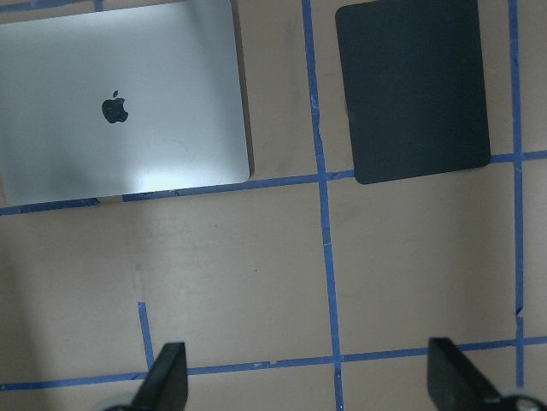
the silver notebook at 120,100 alignment move from the tool axis: left by 19.5 cm; up by 14.9 cm
